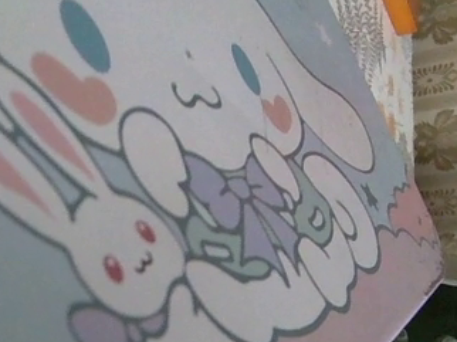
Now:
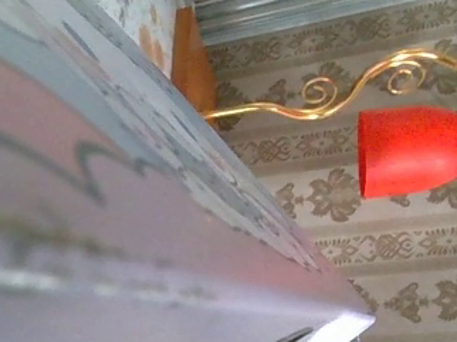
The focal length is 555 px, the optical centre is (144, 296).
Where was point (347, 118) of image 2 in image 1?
out of view
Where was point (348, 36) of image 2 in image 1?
out of view
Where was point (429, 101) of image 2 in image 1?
out of view
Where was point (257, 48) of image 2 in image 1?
out of view
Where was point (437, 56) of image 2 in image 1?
out of view
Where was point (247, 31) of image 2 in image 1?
out of view
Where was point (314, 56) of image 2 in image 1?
out of view
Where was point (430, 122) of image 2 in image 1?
out of view
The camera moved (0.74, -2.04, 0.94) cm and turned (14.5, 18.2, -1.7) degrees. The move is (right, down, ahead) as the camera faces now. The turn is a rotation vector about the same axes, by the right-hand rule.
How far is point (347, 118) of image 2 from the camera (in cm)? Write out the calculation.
In image 1: out of view, so can't triangulate
Estimated depth ≈ 69.8 cm
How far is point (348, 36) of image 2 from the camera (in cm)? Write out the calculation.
In image 1: out of view, so can't triangulate
Estimated depth ≈ 70.7 cm
